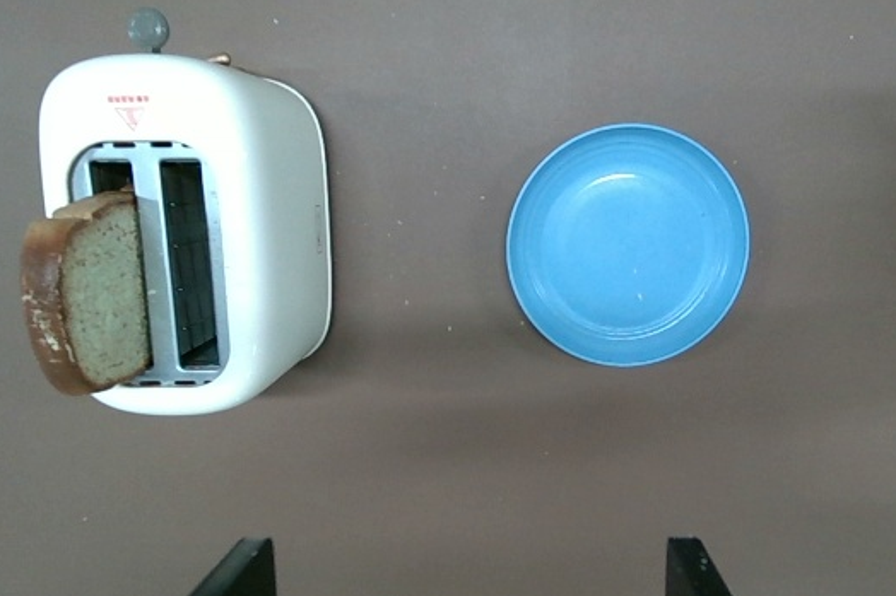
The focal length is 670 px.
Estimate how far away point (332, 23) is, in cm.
52.3
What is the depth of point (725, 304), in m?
0.55
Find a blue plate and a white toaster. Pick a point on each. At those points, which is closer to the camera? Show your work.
Blue plate: pixel (630, 224), depth ≈ 55.0 cm
White toaster: pixel (214, 144), depth ≈ 38.6 cm
Compare the depths: 38.6 < 55.0
Closer: white toaster
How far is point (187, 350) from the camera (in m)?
0.42
